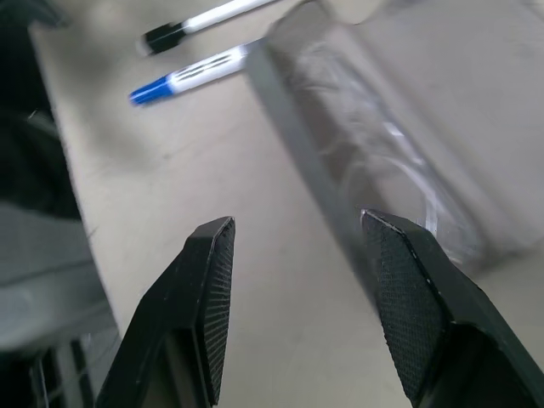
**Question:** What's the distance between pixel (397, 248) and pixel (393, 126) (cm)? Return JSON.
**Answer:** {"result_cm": 11.1}

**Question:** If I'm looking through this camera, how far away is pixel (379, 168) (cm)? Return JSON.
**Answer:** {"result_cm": 16.6}

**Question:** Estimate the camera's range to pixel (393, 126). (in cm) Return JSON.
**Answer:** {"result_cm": 17.1}

